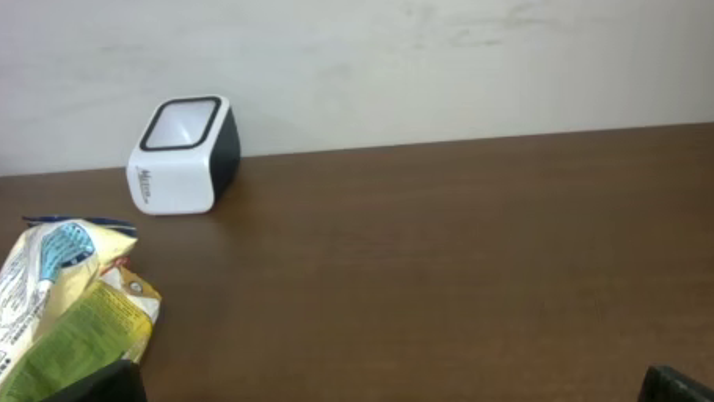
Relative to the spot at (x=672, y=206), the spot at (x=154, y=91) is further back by twenty centimetres.
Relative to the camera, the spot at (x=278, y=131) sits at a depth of sixty-four centimetres.
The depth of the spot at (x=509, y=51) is fifty-seven centimetres.
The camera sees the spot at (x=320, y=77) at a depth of sixty centimetres.
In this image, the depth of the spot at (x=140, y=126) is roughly sixty-six centimetres.
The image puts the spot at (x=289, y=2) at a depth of fifty-seven centimetres.
